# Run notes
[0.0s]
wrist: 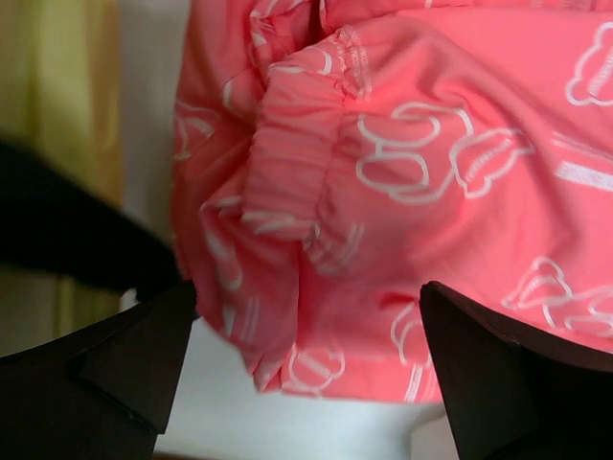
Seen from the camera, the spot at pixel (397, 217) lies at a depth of 137 millimeters.
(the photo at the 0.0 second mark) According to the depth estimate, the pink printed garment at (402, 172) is 134 millimeters from the camera.
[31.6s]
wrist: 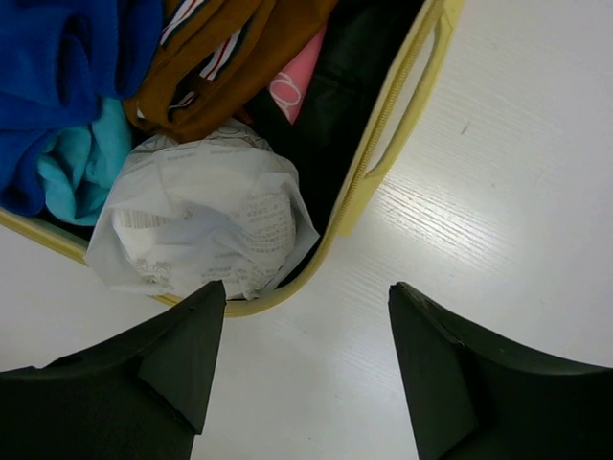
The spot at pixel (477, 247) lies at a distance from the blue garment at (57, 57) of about 359 millimeters.
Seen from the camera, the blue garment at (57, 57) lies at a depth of 230 millimeters.
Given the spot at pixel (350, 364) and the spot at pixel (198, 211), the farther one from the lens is the spot at pixel (350, 364).
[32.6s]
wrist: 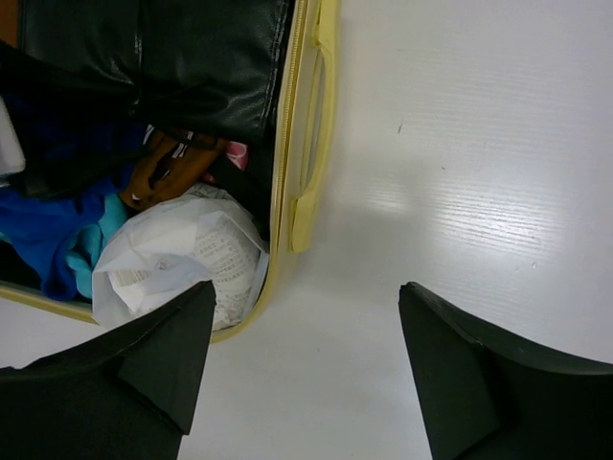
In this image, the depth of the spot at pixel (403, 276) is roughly 380 millimeters.
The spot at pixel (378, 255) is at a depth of 384 millimeters.
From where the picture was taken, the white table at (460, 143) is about 355 millimeters away.
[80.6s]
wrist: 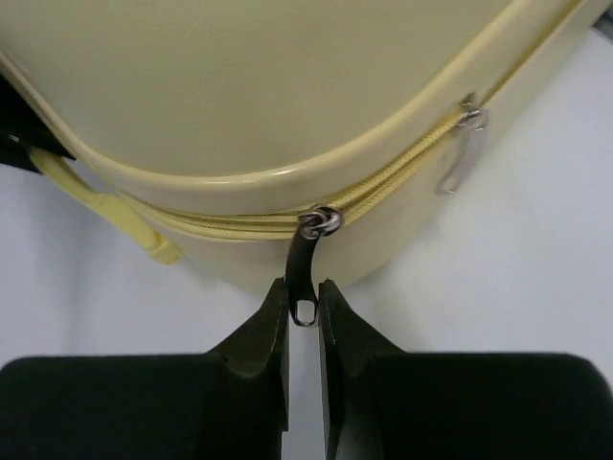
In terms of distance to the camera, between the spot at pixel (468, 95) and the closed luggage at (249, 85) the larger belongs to the spot at pixel (468, 95).
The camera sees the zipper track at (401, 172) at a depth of 127 millimeters.
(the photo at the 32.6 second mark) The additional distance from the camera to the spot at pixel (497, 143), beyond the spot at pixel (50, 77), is 75 millimeters.
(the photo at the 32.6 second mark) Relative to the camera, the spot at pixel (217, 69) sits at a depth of 302 millimeters.
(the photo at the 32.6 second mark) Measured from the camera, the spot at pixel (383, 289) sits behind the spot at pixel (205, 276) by 83 millimeters.
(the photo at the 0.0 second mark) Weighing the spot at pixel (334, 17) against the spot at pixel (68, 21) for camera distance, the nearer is the spot at pixel (68, 21).
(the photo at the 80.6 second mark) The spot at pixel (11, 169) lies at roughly 343 millimeters from the camera.
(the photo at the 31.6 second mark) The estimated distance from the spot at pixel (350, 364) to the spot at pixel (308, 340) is 49 millimeters.
